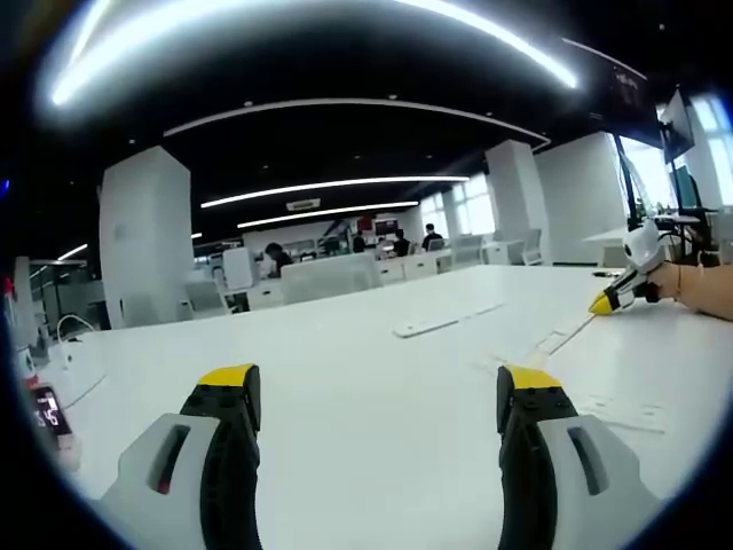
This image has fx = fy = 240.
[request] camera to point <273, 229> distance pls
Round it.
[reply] It's 4.9 m away.
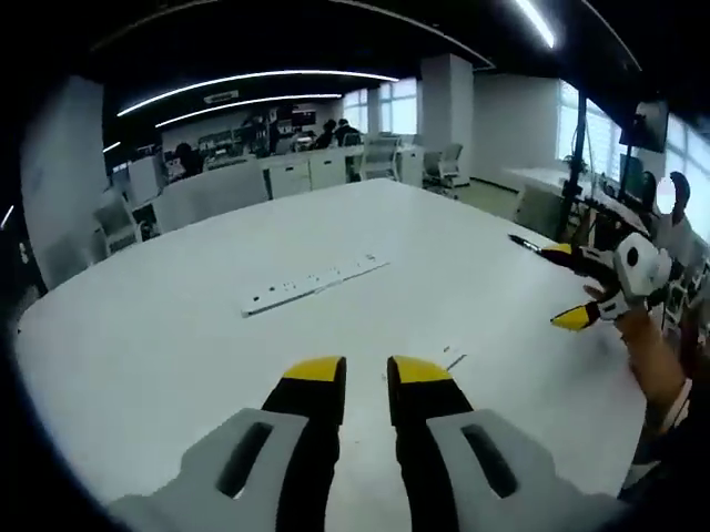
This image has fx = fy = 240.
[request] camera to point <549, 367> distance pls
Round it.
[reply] It's 0.2 m away.
